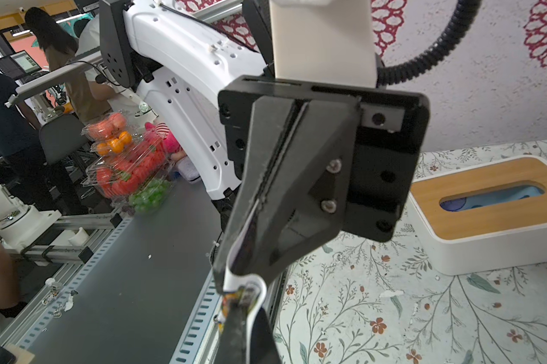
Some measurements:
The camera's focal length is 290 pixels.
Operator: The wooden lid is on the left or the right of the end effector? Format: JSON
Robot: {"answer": "right"}
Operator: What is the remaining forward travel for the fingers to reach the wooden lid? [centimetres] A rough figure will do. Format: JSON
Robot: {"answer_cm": 24}
